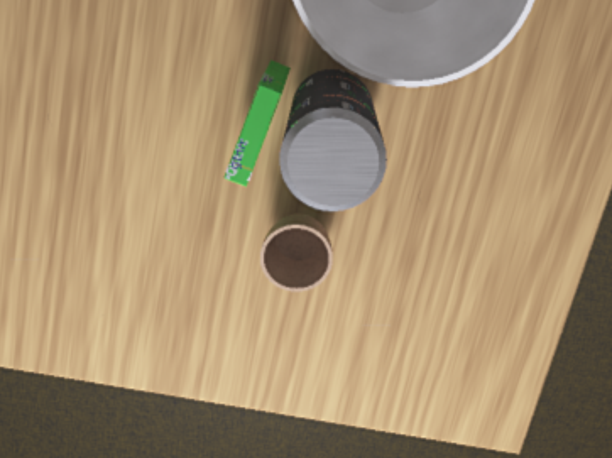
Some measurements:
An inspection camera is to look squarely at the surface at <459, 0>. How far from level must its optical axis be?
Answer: 45 degrees
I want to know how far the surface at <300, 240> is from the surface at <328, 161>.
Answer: 161 millimeters
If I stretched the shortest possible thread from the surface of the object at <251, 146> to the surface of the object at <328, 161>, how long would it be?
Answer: 8 millimeters
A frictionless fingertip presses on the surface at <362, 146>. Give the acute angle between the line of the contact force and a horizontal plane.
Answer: 90 degrees
